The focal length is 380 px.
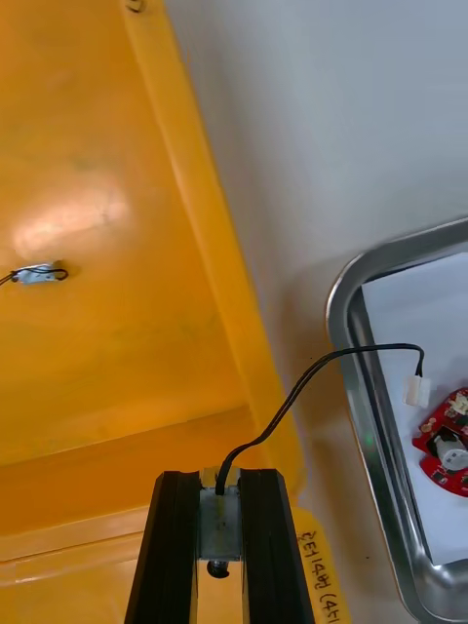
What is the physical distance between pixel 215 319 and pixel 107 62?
15.2 cm

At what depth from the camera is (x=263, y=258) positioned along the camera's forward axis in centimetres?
22.3

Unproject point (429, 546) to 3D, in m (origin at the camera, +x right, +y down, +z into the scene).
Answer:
(0.141, 0.168, 0.260)

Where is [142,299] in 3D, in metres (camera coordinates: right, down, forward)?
(-0.049, -0.002, 0.231)

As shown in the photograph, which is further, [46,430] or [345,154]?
[46,430]

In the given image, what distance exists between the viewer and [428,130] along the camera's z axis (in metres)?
0.202

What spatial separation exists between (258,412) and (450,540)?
20.0 centimetres

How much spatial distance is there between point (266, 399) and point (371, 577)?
207 millimetres

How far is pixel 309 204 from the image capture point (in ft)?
0.703

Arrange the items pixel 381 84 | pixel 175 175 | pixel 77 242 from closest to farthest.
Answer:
pixel 175 175 → pixel 381 84 → pixel 77 242

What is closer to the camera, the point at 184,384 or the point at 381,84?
the point at 381,84

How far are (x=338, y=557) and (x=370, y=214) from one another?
0.238 m

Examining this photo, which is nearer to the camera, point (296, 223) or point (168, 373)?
point (296, 223)

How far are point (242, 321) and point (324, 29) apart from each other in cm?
15.7

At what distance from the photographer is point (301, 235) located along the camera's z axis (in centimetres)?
21.8

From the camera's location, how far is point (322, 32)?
0.635 ft

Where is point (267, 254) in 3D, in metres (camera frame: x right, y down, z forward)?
(0.025, -0.028, 0.222)

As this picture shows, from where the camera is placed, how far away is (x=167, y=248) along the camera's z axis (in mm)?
223

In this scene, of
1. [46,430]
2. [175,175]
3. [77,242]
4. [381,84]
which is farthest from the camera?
[46,430]

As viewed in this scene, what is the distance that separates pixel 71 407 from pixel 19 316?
67 mm

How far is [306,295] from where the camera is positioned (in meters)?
0.227

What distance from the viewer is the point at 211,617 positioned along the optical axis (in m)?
0.286

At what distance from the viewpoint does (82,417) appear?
0.829 feet
